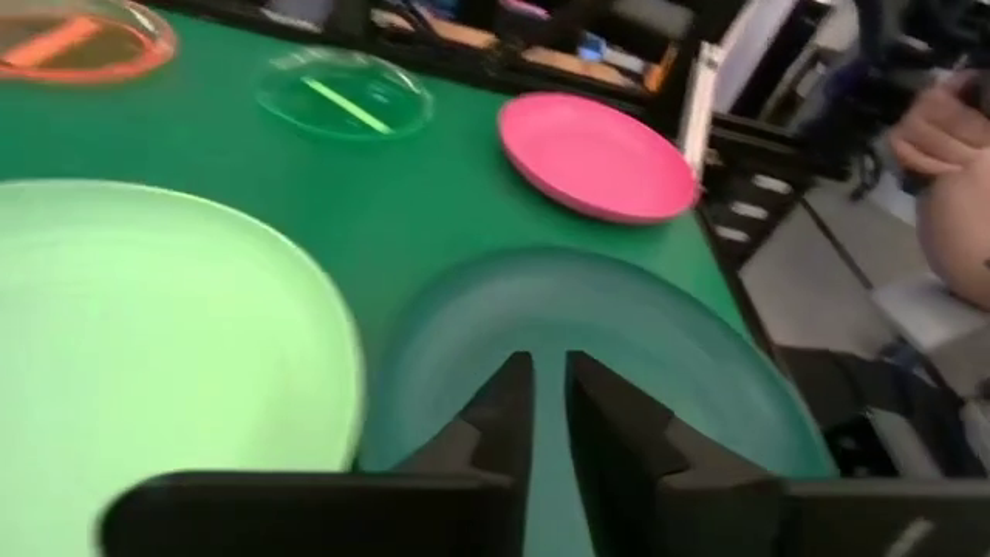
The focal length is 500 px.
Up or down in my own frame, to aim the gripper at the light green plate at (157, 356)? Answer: down
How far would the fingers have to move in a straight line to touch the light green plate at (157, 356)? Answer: 19.9 cm
